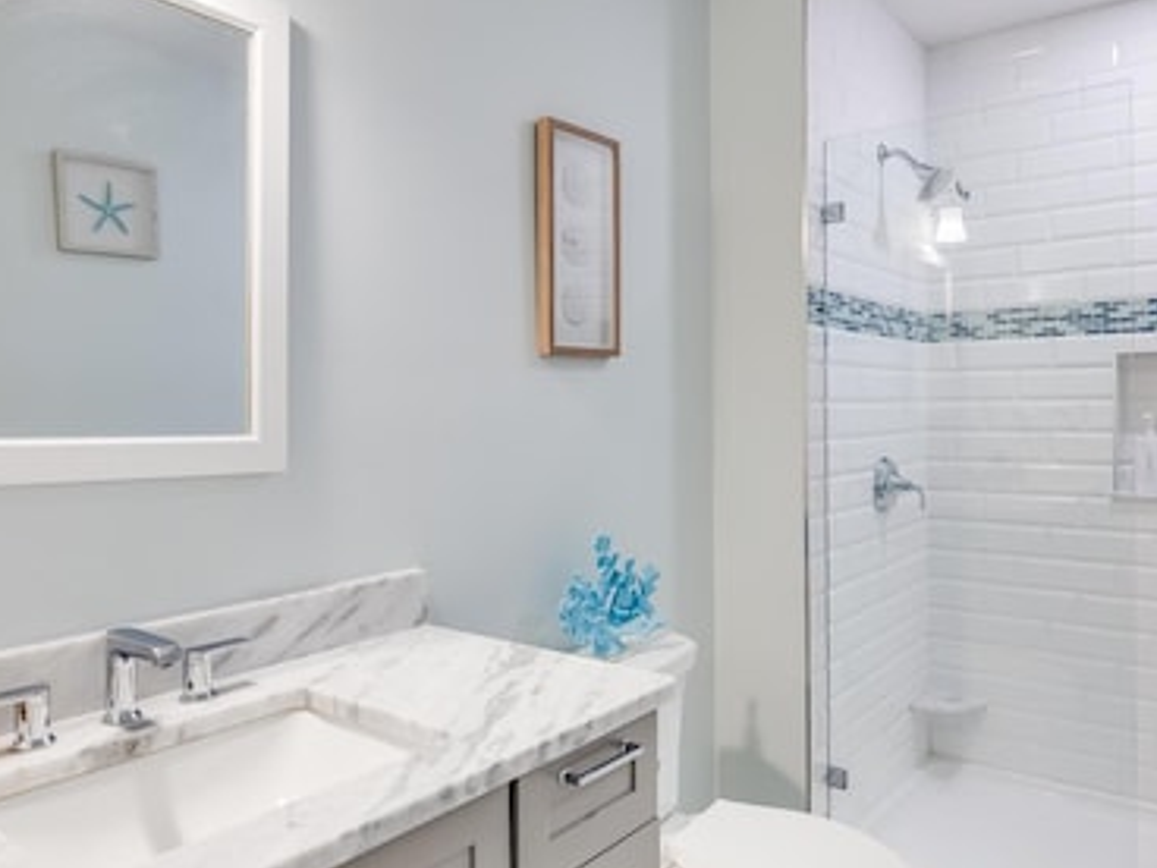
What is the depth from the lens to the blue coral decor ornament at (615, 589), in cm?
188.2
